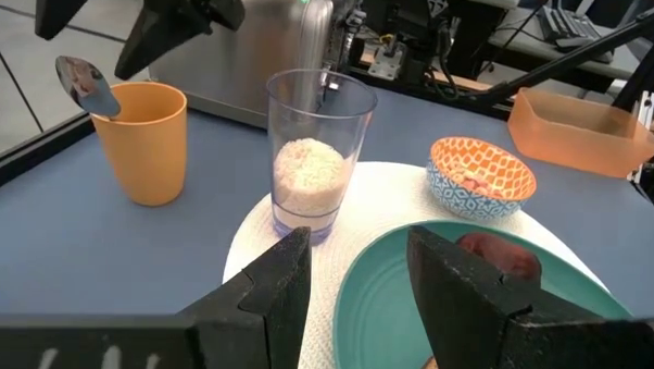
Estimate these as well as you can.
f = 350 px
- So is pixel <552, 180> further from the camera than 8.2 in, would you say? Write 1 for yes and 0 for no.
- 1
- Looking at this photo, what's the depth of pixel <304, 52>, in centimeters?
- 40.2 cm
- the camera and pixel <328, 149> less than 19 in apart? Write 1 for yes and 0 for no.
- 1
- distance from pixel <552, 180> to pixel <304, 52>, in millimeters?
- 403 mm
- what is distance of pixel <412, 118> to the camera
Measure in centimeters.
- 60.9 cm
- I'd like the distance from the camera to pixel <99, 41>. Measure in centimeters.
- 296.4 cm
